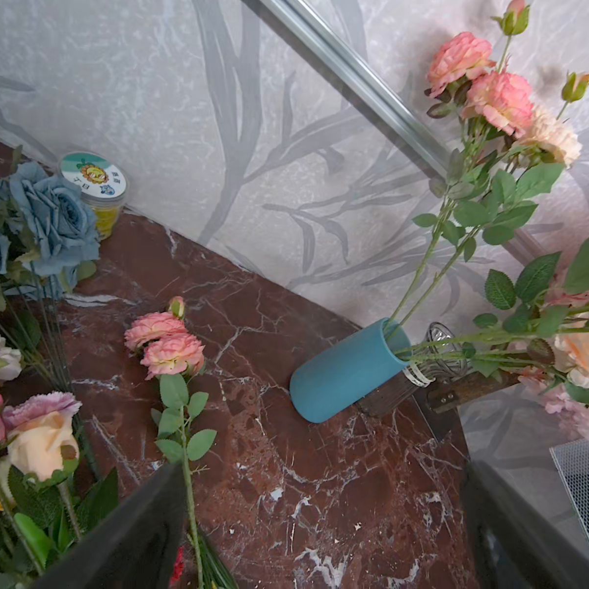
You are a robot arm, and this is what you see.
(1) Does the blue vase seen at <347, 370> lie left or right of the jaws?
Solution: right
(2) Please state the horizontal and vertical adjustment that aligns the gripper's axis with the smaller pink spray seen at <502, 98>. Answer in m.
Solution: right: 0.192 meters; up: 0.103 meters
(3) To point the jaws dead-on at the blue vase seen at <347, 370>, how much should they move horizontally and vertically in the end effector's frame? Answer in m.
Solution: right: 0.036 meters; down: 0.233 meters
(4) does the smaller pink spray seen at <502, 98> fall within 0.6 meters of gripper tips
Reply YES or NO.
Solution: YES
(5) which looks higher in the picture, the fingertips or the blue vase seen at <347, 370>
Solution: the blue vase seen at <347, 370>
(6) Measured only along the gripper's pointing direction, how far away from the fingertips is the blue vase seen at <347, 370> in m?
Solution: 0.329 meters
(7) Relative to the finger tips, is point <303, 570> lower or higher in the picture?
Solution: lower
